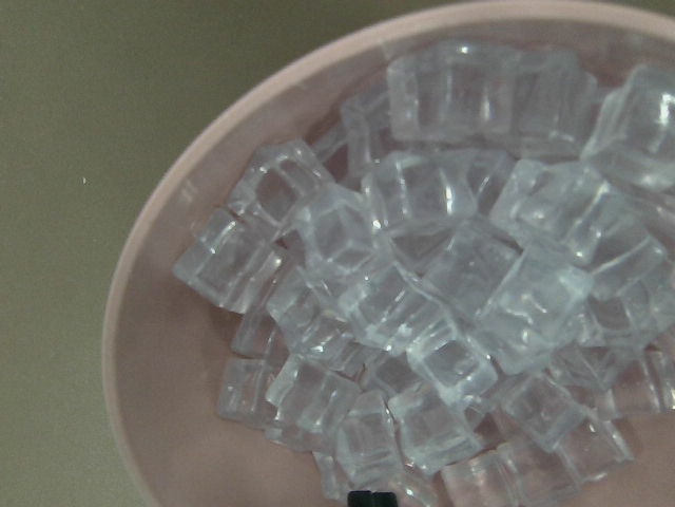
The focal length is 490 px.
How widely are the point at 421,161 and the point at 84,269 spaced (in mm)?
171

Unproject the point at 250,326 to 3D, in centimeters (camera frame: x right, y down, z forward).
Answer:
(-3.1, 2.5, 17.2)

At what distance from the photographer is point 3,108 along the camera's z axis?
20.2 cm

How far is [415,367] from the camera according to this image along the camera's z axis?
159 mm

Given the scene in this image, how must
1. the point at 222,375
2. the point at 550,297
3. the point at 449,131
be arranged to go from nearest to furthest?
1. the point at 449,131
2. the point at 550,297
3. the point at 222,375

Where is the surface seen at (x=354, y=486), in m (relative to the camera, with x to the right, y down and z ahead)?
(0.006, 0.081, 0.174)

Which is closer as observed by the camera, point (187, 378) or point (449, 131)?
point (449, 131)

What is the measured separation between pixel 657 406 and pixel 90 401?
0.860ft

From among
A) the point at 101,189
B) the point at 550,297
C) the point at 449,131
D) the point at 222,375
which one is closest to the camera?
the point at 449,131

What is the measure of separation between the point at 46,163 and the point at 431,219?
0.17 meters

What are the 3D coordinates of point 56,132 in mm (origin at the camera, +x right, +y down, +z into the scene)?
(-118, -52, 205)

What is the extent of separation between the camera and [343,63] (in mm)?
102

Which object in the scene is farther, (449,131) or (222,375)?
(222,375)

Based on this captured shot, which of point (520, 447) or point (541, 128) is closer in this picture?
point (541, 128)

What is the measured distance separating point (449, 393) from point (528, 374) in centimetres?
3.6

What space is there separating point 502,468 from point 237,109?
0.563ft

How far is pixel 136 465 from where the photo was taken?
0.498 ft

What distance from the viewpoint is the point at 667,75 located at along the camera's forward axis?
11.3 cm

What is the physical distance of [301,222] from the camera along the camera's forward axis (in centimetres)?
14.8

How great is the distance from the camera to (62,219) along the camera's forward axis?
21.9 cm

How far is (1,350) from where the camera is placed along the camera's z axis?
0.25m

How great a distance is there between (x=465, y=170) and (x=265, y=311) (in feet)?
0.26

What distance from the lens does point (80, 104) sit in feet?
0.66
